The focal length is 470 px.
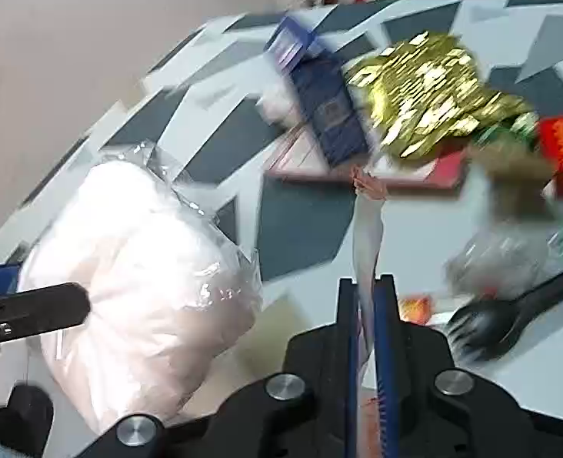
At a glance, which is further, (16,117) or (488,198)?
(16,117)

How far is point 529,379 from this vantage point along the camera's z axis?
0.652 ft

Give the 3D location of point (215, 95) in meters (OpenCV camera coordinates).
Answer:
(-0.085, -0.162, 0.569)

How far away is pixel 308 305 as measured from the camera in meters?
0.291

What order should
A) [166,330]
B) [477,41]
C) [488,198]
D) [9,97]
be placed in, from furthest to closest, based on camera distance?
[9,97], [477,41], [488,198], [166,330]

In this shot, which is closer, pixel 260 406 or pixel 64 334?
pixel 260 406

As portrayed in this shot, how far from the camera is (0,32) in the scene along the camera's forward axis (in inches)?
41.31

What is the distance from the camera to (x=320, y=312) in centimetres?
28.3

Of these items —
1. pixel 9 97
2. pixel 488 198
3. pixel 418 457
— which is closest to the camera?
pixel 418 457

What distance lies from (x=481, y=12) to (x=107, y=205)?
0.492 m

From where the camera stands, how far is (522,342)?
0.214 metres

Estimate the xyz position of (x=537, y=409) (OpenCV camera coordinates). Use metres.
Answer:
(0.114, 0.088, 0.187)

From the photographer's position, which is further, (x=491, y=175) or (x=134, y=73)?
(x=134, y=73)

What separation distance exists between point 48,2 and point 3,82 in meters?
0.261

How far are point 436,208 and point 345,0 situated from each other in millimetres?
726

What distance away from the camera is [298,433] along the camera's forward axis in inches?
2.93

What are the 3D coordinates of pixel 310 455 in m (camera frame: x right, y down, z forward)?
(0.003, 0.036, 0.070)

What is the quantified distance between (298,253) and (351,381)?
24.2cm

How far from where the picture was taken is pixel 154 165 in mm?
496

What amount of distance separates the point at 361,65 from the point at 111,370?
12.81 inches

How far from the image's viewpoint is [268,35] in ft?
2.199

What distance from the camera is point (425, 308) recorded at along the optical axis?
0.796ft

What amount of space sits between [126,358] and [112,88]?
4.012ft
